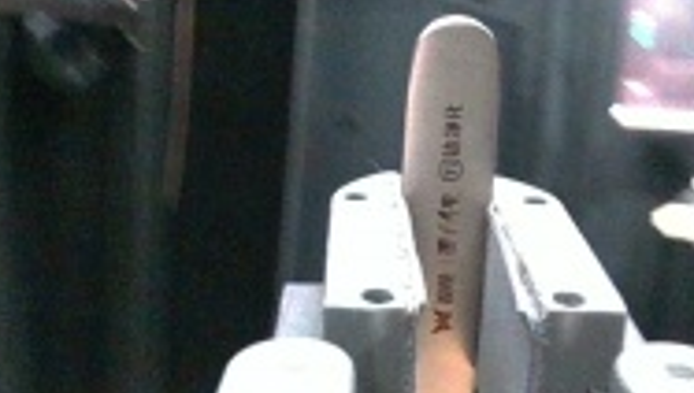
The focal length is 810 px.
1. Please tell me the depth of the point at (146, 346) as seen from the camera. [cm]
161.3
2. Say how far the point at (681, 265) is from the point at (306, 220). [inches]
38.1
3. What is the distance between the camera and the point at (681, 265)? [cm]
193.7
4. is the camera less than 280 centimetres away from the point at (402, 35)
yes
